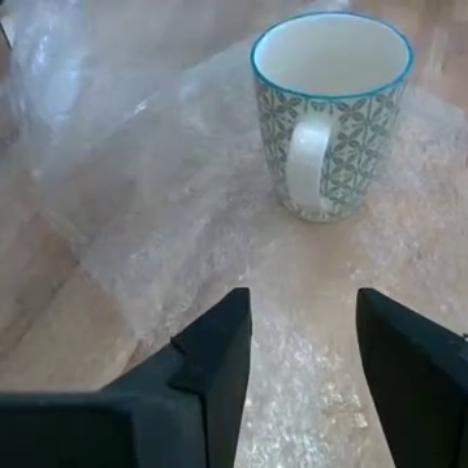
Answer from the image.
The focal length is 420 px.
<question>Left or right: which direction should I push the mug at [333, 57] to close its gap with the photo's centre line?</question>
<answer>Left</answer>
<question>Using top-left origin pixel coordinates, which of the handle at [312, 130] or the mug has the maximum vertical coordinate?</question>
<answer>The handle</answer>
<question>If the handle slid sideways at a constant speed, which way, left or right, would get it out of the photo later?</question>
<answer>Left</answer>
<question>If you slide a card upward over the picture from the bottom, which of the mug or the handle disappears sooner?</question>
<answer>The handle</answer>
